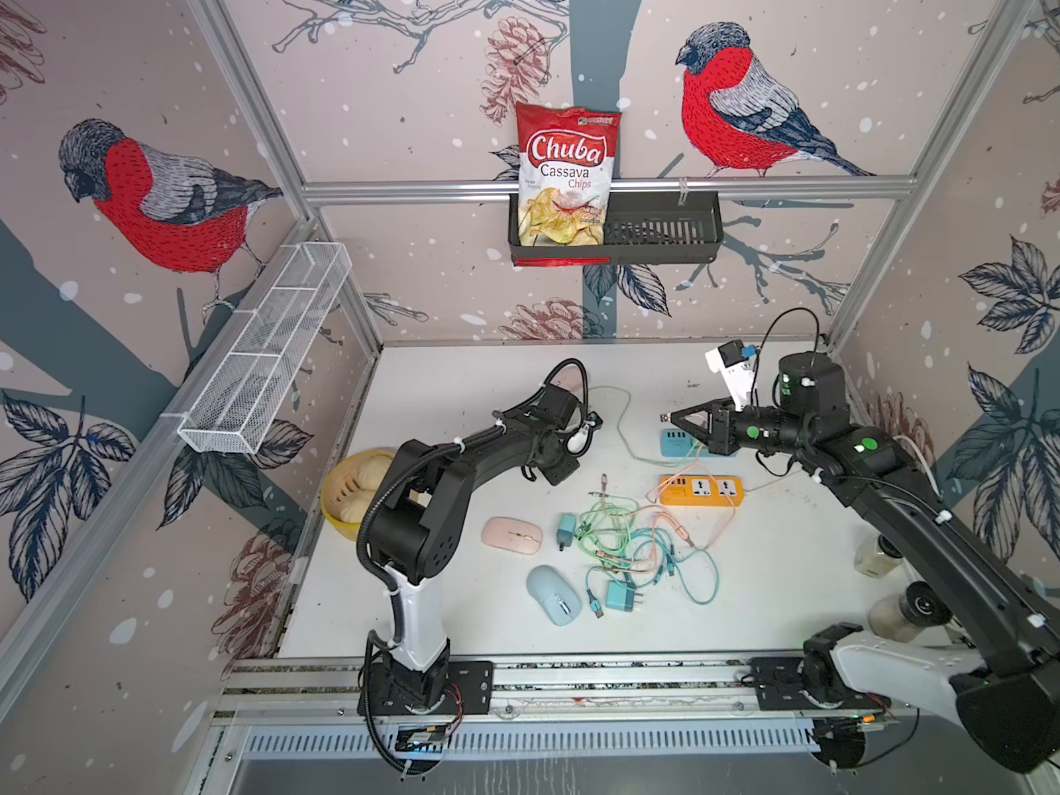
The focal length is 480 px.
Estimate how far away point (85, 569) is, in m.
0.513
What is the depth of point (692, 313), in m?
1.221
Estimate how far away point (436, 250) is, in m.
1.077
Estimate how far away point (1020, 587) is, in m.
0.421
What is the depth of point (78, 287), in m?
0.555
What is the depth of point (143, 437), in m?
0.616
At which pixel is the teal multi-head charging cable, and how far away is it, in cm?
(627, 568), 85.5 cm
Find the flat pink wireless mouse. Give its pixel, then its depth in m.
(502, 532), 0.897 m
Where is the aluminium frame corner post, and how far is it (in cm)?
(230, 55), 75.6 cm
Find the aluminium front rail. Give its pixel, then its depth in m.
(517, 703), 0.736 m
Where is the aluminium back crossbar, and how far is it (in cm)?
(612, 185), 88.8 cm
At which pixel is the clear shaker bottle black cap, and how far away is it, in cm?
(878, 558), 81.2 cm
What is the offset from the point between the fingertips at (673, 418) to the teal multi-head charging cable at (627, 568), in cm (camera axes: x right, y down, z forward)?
-5.3, 27.8, 14.5
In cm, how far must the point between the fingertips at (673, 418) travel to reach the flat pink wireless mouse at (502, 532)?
40.8
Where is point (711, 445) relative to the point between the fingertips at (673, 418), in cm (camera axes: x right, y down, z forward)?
3.5, 3.0, -7.9
